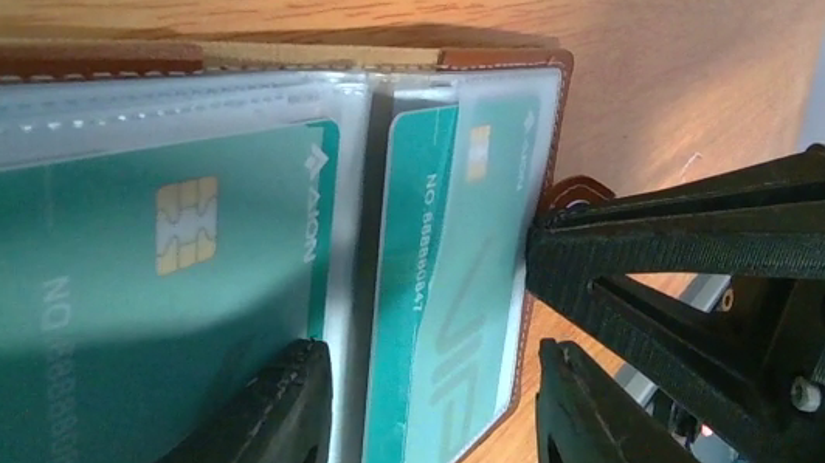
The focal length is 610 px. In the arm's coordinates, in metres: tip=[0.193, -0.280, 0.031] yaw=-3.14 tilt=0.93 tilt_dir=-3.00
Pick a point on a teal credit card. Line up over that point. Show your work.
Teal credit card: pixel (118, 288)
Going straight down, the gripper lands at: (361, 337)
Error right in the picture ~ -0.038 m
Error up in the picture ~ 0.027 m
Picture right, in the arm's axes = (cos(yaw), sin(yaw)) = (cos(-3.14), sin(-3.14)) = (-1.000, -0.002)
Picture up, in the arm's axes = (-sin(yaw), cos(yaw)) = (0.002, -1.000)
Move = error right * picture right + error up * picture up = -0.038 * (-1.000, -0.002) + 0.027 * (0.002, -1.000) = (0.038, -0.027) m
Target = tip + move = (0.193, -0.280) + (0.038, -0.027) = (0.231, -0.307) m
Distance to move = sqrt(0.038**2 + (-0.027)**2) = 0.047 m
Lined up before the move (within 0.02 m)? 0.047 >= 0.02, so no
